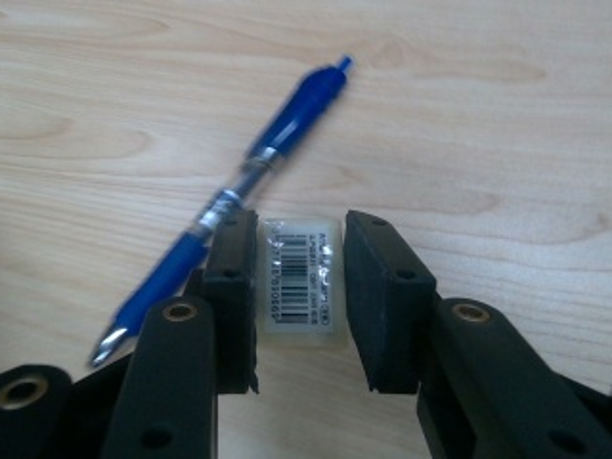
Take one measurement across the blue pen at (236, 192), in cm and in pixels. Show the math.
Physical size: about 14.6 cm
Edges: (96, 367), (345, 56)
Size in the image = sqrt((345 - 96)^2 + (367 - 56)^2) = 398 px
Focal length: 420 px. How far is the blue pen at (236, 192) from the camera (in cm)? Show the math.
Depth = focal length * physical size / size in the image = 420 * 14.6 / 398 = 15.4 cm
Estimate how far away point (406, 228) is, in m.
0.142
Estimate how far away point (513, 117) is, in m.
0.151
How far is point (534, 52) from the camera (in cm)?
16.0
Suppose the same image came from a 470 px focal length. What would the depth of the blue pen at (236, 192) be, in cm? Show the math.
Depth = focal length * physical size / size in the image = 470 * 14.6 / 398 = 17.2 cm
